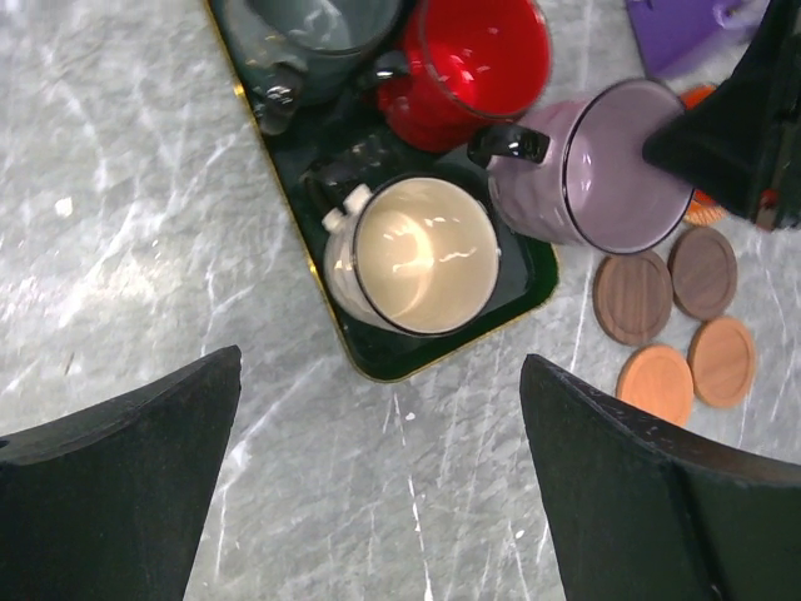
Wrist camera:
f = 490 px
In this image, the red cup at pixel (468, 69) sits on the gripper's right.
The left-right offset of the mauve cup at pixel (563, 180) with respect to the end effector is 3.3 in right.
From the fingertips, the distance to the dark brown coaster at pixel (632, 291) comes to 13.9 in.
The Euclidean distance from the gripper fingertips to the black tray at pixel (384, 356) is 7.9 in.
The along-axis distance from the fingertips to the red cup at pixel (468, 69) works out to 10.5 in.
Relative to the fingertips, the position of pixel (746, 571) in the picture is lower.
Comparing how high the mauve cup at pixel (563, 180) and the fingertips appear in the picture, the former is higher.
